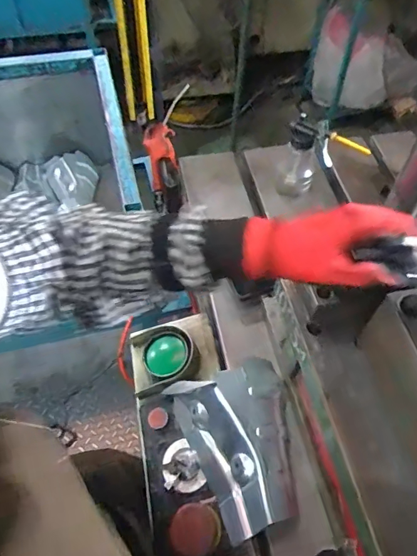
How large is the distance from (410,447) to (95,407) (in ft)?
3.594

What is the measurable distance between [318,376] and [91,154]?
1.147m

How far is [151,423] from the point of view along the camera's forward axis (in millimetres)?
631

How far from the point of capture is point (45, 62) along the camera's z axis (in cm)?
116.8

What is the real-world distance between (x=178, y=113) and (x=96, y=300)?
249.7cm

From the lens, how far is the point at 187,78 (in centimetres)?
262.6

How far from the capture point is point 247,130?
2768 millimetres

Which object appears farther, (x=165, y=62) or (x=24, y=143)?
(x=165, y=62)

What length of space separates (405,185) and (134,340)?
45.5 cm

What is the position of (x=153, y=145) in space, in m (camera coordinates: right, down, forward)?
(-0.118, -0.284, 0.944)

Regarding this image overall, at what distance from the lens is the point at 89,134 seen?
1360 mm

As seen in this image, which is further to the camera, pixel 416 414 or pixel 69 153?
pixel 69 153

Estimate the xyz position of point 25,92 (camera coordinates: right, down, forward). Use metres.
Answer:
(-0.498, -0.506, 1.199)

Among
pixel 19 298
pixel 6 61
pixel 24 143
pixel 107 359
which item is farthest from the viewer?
pixel 107 359

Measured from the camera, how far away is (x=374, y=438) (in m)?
0.468

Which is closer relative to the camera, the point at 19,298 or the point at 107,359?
the point at 19,298

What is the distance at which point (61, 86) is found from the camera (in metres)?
1.203

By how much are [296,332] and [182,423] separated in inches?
8.36

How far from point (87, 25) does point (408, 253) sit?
2.245 m

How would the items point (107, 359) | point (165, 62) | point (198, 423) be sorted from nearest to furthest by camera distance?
point (198, 423)
point (107, 359)
point (165, 62)

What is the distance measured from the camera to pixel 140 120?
0.954 m

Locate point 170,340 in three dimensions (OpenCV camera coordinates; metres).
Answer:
(-0.062, 0.103, 0.720)

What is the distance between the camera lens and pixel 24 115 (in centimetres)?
125.5
